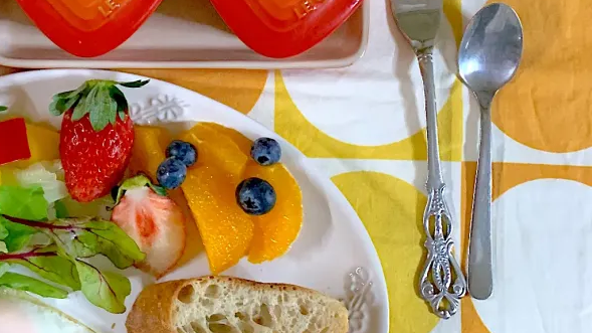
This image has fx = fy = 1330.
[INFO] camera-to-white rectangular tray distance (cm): 53.1
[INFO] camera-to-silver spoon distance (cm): 53.1
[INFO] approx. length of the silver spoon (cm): 11.8
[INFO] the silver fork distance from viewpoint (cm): 53.1
